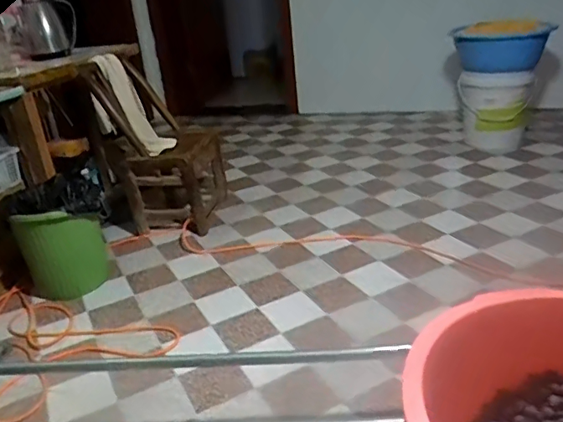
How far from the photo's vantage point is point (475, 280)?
56.99 inches

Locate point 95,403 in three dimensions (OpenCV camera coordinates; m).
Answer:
(-0.420, 0.435, 1.181)

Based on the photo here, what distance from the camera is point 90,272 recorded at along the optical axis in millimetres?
1634

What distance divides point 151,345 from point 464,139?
5.242ft

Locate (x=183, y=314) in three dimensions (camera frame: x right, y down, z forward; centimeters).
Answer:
(-27.1, 28.7, 145.7)

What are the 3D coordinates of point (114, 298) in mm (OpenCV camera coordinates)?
(-483, 253, 1515)

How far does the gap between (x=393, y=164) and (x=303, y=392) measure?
138.2 centimetres

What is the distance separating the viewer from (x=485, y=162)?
215.2 cm

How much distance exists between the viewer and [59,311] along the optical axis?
4.849 ft

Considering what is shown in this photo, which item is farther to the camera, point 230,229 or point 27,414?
point 230,229

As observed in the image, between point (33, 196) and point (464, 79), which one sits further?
point (464, 79)

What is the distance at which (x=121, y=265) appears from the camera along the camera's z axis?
5.556 feet

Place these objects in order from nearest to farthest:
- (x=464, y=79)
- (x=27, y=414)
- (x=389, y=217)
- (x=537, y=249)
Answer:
(x=27, y=414)
(x=537, y=249)
(x=389, y=217)
(x=464, y=79)

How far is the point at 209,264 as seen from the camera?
1597 millimetres

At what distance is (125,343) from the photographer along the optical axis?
4.434 feet

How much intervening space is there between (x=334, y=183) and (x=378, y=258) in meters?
0.549

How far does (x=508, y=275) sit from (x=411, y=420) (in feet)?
3.830

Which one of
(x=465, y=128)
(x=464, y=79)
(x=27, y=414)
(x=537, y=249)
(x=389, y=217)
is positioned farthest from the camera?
(x=465, y=128)

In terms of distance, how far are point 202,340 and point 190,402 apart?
0.183 m

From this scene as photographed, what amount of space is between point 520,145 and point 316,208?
2.991ft

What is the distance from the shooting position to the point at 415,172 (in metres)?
2.020

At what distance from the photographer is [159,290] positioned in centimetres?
151.1

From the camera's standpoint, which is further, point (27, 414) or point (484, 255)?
point (484, 255)
